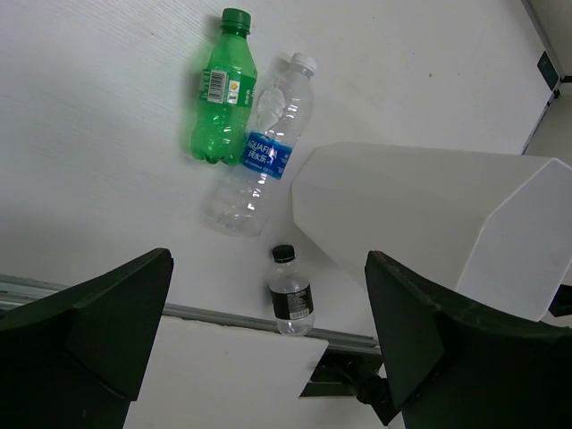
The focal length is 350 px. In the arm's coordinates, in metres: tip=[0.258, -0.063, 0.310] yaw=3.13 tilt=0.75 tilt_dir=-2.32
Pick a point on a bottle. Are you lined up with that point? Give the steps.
Bottle: at (229, 75)
Spot straight below the gripper: (133, 152)
Error right in the picture ≈ 0.091 m
Error up in the picture ≈ 0.079 m
Picture right, in the arm's axes = (cos(yaw), sin(yaw)) = (cos(3.13), sin(3.13)) = (-1.000, 0.012)
Picture up, in the arm's axes = (-sin(yaw), cos(yaw)) = (-0.012, -1.000)
Move = error right * picture right + error up * picture up = 0.091 * (-1.000, 0.012) + 0.079 * (-0.012, -1.000) = (-0.092, -0.078) m
Target = tip + move = (0.258, -0.063) + (-0.092, -0.078) = (0.166, -0.141) m
Distance to move = sqrt((-0.092)^2 + (-0.078)^2) = 0.121 m
Lined up (within 0.02 m)? 0.121 >= 0.02, so no
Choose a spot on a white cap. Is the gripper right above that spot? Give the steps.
White cap: at (298, 58)
Spot straight below the gripper: (133, 152)
Error right in the picture ≈ 0.187 m
Error up in the picture ≈ 0.099 m
Picture right, in the arm's axes = (cos(yaw), sin(yaw)) = (cos(3.13), sin(3.13)) = (-1.000, 0.012)
Picture up, in the arm's axes = (-sin(yaw), cos(yaw)) = (-0.012, -1.000)
Move = error right * picture right + error up * picture up = 0.187 * (-1.000, 0.012) + 0.099 * (-0.012, -1.000) = (-0.188, -0.097) m
Target = tip + move = (0.258, -0.063) + (-0.188, -0.097) = (0.070, -0.160) m
Distance to move = sqrt((-0.188)^2 + (-0.097)^2) = 0.212 m
Lined up (within 0.02 m)? 0.212 >= 0.02, so no
